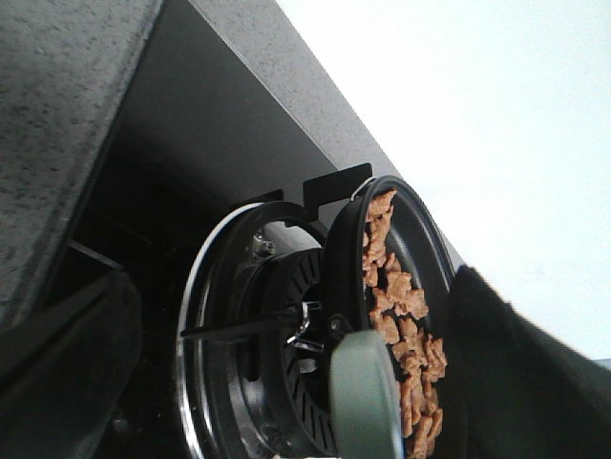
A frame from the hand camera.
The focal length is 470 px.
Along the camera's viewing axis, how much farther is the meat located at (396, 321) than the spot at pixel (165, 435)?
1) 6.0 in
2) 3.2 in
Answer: 2
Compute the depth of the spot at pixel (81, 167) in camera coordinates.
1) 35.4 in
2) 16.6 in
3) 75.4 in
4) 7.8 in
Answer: 4
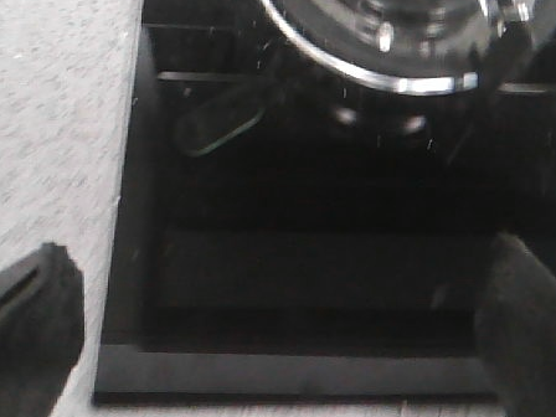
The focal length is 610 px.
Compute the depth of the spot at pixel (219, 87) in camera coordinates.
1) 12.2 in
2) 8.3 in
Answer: 1
